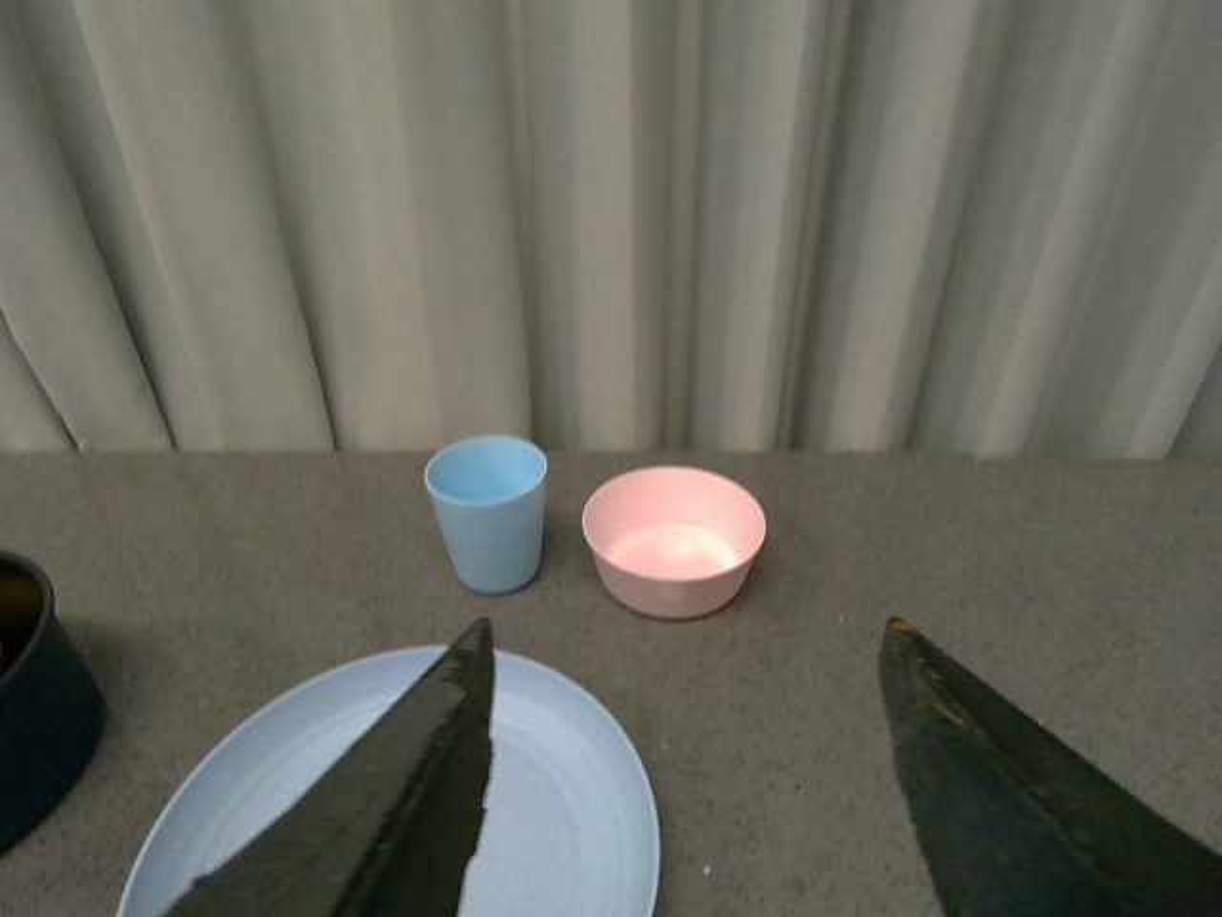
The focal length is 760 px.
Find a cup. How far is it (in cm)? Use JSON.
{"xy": [487, 512], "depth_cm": 45.6}
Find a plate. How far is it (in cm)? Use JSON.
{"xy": [554, 803], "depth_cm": 36.6}
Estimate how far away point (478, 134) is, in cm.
52.9
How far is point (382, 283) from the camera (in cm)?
57.9
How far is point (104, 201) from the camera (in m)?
0.558
